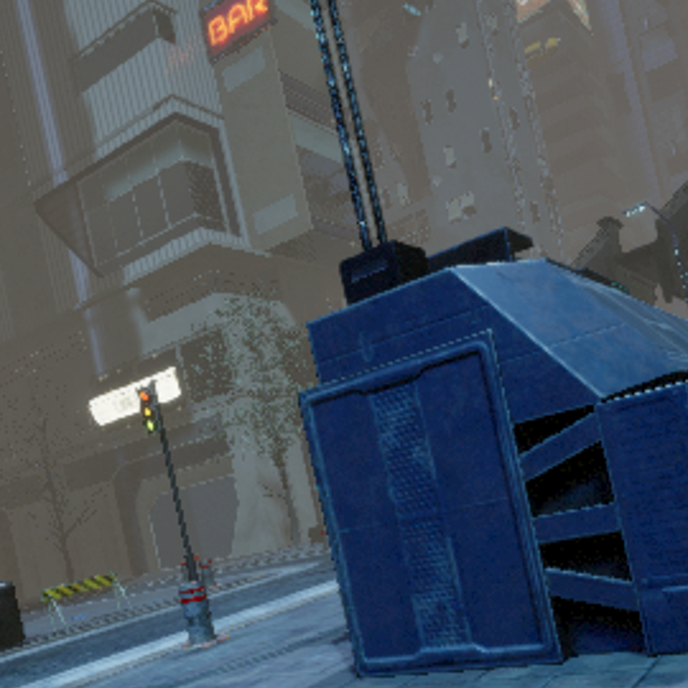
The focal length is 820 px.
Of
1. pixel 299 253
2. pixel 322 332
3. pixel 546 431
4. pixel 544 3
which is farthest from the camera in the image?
pixel 544 3

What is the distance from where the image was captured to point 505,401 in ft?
12.9

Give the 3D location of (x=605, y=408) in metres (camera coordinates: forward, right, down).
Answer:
(3.70, 1.18, 0.32)

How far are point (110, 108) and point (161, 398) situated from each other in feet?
39.7

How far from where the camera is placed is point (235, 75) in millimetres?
36130

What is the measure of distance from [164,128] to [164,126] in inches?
4.4

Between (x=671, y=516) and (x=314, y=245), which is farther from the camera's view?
(x=314, y=245)

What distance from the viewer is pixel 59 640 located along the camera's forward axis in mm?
10852

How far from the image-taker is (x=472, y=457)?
13.2 ft

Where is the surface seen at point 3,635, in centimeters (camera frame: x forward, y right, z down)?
(1090, -481, 415)

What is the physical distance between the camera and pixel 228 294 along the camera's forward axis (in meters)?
32.8

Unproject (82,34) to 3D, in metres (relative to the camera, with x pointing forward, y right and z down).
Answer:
(36.78, -10.75, -12.16)

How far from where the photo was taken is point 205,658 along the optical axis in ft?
20.6

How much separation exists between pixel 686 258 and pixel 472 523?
20.7m

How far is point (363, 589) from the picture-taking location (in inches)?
169

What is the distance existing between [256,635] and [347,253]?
31.3 metres

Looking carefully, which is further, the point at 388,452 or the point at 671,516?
the point at 388,452

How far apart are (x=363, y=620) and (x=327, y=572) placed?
9.21 meters

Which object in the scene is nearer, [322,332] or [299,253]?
[322,332]

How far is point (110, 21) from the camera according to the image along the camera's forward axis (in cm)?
3589

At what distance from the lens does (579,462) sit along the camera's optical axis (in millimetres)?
3854

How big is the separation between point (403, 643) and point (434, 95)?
162 ft

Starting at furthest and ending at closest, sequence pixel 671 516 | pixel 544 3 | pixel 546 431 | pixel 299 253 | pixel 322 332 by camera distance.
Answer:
pixel 544 3
pixel 299 253
pixel 322 332
pixel 546 431
pixel 671 516
